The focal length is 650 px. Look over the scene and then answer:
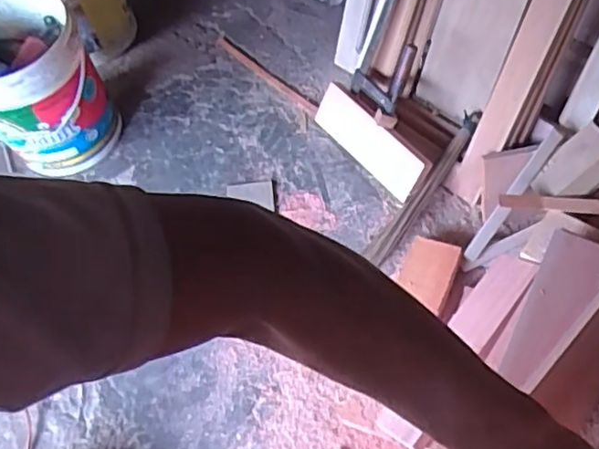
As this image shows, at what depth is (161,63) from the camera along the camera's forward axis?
1837 mm

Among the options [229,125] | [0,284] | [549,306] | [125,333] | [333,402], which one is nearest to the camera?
[0,284]

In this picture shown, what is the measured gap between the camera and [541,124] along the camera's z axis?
139.3cm

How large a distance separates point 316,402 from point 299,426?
0.055 m

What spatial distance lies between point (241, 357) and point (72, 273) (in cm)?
114.6

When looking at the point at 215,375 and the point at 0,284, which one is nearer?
the point at 0,284

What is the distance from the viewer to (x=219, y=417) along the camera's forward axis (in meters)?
1.327

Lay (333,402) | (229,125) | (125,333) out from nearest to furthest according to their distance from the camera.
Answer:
(125,333) < (333,402) < (229,125)

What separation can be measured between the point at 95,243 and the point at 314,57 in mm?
1552

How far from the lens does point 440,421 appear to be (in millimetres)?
400

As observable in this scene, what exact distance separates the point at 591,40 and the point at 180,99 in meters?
1.039

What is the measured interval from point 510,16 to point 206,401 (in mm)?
1023

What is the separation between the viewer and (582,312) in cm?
102.3

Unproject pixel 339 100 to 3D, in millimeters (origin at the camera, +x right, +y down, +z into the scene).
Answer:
(101, -296, 1547)

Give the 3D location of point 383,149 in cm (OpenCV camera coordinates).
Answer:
(20.4, -17.9, 152.5)

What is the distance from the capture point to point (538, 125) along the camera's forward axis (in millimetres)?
1399

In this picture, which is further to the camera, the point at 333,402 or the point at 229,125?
the point at 229,125

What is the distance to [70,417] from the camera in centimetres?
138.1

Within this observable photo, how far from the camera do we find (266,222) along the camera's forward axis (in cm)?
35.9

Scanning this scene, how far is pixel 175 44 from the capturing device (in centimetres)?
183.3

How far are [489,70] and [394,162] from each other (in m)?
0.306

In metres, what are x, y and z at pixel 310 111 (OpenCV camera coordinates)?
(0.034, -0.288, 1.661)

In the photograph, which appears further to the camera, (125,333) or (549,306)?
(549,306)
